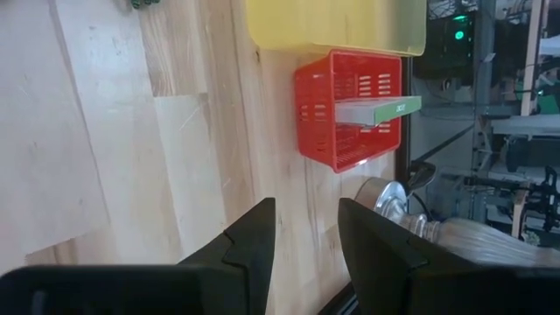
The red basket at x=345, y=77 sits 29 cm from the gripper's fingertips.
